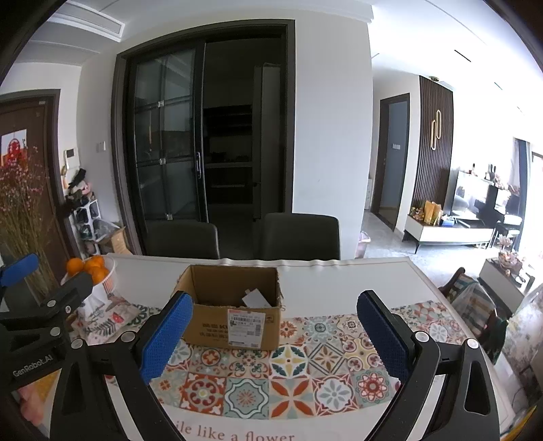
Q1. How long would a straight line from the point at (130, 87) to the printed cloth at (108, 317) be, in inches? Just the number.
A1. 74.8

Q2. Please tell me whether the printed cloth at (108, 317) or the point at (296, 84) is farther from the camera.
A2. point at (296, 84)

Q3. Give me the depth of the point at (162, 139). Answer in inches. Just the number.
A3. 57.0

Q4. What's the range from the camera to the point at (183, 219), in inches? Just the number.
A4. 69.7

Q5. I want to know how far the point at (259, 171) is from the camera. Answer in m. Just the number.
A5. 1.726

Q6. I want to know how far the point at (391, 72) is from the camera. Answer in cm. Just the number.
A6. 216.2

